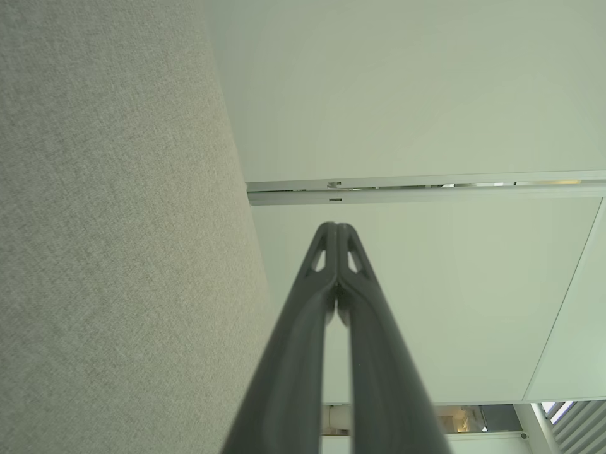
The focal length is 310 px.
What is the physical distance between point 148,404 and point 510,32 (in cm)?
82.7

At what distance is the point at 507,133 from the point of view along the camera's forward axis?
0.677 metres

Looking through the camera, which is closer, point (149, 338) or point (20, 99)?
point (20, 99)

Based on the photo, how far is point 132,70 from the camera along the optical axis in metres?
0.220

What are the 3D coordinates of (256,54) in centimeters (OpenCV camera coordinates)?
(-10.2, -38.6, 67.4)

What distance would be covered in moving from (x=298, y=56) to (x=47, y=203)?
0.634m

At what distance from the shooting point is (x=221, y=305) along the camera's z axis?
1.192 feet

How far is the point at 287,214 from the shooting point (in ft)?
2.948

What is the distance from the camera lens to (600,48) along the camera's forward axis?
0.552 meters

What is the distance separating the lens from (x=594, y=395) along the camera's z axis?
116.8 centimetres

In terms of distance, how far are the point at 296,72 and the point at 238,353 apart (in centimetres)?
58.8

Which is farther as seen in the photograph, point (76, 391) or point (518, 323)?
point (518, 323)

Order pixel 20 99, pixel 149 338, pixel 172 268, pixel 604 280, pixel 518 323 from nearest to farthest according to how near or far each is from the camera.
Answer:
1. pixel 20 99
2. pixel 149 338
3. pixel 172 268
4. pixel 604 280
5. pixel 518 323

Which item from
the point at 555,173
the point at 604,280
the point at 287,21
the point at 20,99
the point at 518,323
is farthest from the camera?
the point at 518,323

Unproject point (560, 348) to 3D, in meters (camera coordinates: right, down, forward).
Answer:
(0.956, 0.455, 1.055)

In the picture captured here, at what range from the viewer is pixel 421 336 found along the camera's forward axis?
1.102m

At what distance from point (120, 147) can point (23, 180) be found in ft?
0.225

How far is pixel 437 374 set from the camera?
1.206 metres

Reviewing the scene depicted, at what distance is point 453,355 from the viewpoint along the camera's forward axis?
1.141 m

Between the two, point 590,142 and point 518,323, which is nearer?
point 590,142

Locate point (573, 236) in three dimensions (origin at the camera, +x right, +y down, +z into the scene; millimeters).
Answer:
(784, 28, 814)

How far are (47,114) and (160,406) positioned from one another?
22.3 cm

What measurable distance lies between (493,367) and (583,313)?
0.388m
